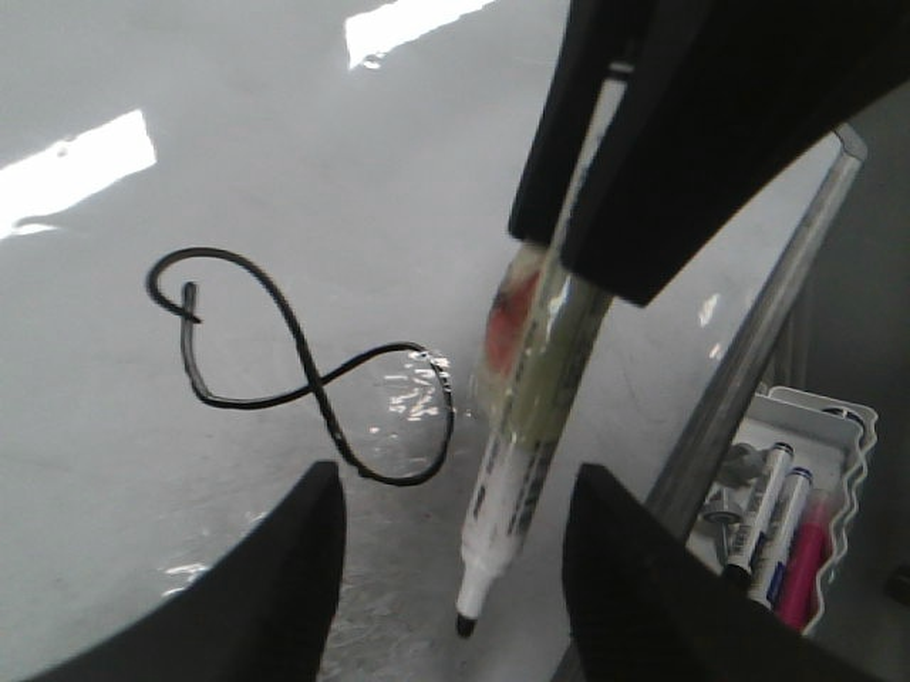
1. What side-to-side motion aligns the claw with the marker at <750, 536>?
right 19.1 centimetres
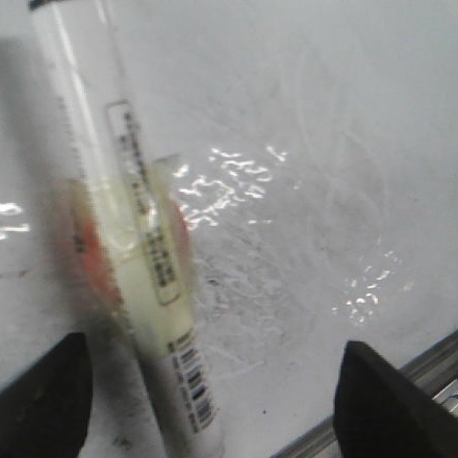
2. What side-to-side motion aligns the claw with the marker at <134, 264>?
left 1.6 centimetres
